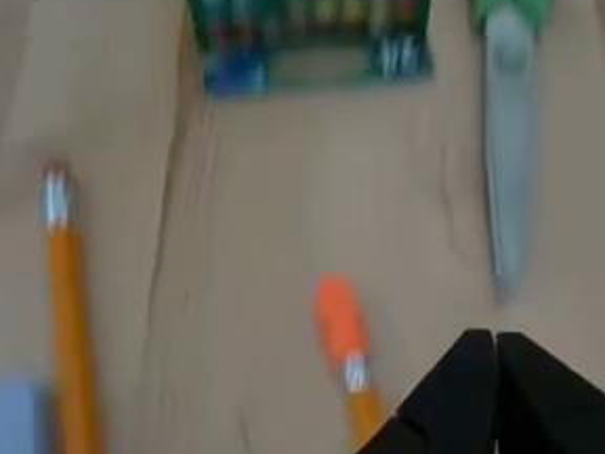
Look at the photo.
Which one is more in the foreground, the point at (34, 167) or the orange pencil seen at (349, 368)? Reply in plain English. Looking at the point at (34, 167) and the orange pencil seen at (349, 368), the camera sits closer to the orange pencil seen at (349, 368).
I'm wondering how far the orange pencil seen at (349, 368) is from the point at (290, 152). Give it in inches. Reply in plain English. Measured point to point, the point at (290, 152) and the orange pencil seen at (349, 368) are 2.7 in apart.
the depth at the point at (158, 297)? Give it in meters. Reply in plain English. Along the camera's viewing axis, the point at (158, 297) is 0.185 m out.
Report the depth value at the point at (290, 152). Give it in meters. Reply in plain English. The range from the camera to the point at (290, 152) is 0.204 m.
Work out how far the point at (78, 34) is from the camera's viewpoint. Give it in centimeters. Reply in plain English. The point at (78, 34) has a depth from the camera of 23.0 cm.
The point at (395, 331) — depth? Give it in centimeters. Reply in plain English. The distance from the camera to the point at (395, 331) is 17.6 cm.
